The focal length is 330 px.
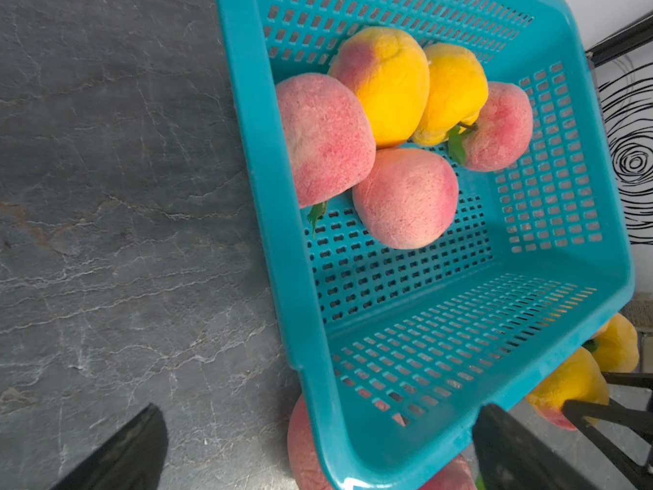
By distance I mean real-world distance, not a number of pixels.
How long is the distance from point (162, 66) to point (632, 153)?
823mm

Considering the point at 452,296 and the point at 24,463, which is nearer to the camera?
the point at 24,463

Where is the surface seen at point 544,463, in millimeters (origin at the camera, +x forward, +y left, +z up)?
(73, -47, -44)

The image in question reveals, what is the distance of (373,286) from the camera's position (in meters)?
0.271

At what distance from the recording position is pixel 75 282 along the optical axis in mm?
169

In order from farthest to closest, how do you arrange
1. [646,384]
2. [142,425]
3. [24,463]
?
[646,384] → [24,463] → [142,425]

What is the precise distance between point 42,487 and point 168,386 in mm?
63

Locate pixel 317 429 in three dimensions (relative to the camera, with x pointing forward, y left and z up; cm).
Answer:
(12.0, 0.3, -6.2)

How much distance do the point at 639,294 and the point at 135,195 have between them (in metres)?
0.706

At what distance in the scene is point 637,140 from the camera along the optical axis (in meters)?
0.633

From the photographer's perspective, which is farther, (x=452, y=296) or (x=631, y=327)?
(x=631, y=327)

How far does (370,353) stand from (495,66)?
1.012ft

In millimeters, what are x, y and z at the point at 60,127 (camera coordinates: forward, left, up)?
(172, 144, 59)

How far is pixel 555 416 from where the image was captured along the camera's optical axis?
0.350 m

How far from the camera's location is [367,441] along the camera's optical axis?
0.149 metres

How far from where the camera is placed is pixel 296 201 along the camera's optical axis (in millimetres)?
126

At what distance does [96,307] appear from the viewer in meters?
0.173

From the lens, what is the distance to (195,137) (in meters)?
0.210

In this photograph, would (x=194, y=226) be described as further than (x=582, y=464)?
No

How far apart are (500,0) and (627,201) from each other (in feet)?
1.976

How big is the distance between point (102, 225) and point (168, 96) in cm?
8.5

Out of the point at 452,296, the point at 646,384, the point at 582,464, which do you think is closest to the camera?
the point at 452,296

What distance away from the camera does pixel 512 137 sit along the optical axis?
11.65 inches
